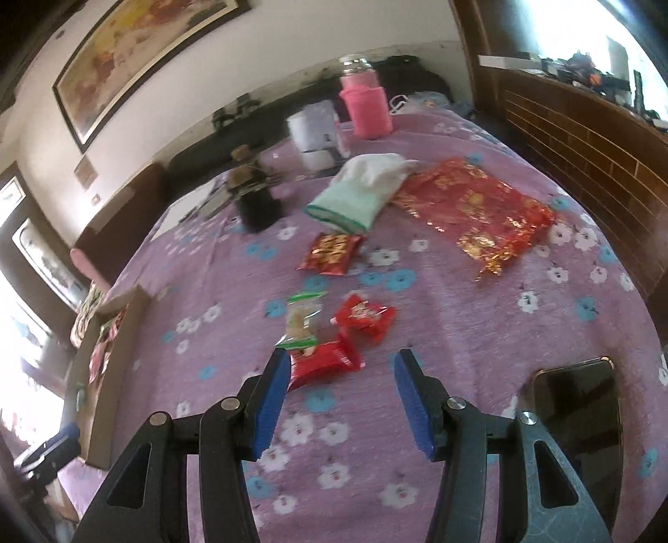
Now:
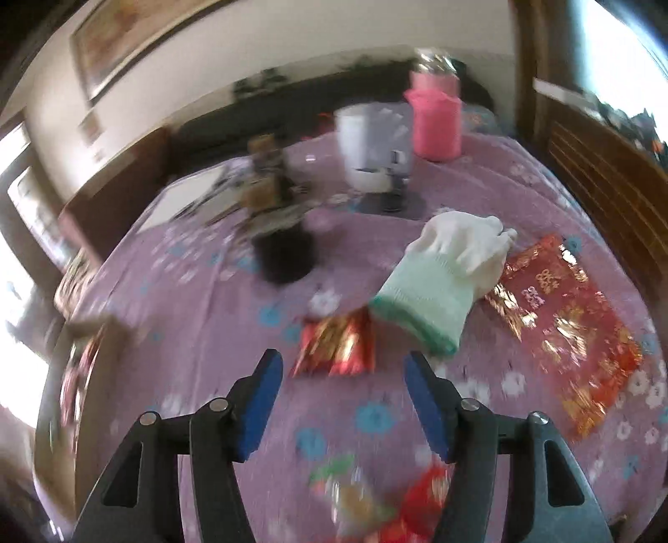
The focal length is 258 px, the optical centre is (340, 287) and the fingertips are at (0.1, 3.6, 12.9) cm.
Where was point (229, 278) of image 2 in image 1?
[225, 239]
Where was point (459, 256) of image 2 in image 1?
[361, 177]
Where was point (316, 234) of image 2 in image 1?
[283, 199]
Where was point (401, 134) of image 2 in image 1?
[328, 121]
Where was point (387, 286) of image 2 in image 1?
[313, 201]
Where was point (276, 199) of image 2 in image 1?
[250, 176]
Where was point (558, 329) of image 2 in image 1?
[458, 209]
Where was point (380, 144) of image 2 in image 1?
[316, 132]
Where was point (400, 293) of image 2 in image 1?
[321, 201]
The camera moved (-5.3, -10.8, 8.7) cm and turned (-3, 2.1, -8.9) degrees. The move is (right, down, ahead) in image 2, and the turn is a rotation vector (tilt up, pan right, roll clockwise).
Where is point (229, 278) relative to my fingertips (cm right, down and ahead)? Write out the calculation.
Match in image 1: (225, 239)
Lens distortion: too large to triangulate
Depth ≈ 26.5 cm
Right of the camera ≈ -12.2 cm
Down from the camera ≈ -1.0 cm
From the fingertips = (right, down, depth) - fingertips = (-12.2, -1.0, 26.5) - (0.1, 3.6, 12.9) = (-12.3, -4.6, 13.6) cm
Would closing now pinch that exact spot? no
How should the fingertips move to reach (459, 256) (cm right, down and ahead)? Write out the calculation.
Match in image 1: (361, 177)
Lens distortion: too large to triangulate
Depth ≈ 17.2 cm
Right of the camera ≈ 8.6 cm
Down from the camera ≈ -2.3 cm
From the fingertips = (right, down, depth) - fingertips = (8.6, -2.3, 17.2) - (0.1, 3.6, 12.9) = (8.5, -5.9, 4.3) cm
Would closing now pinch that exact spot? no
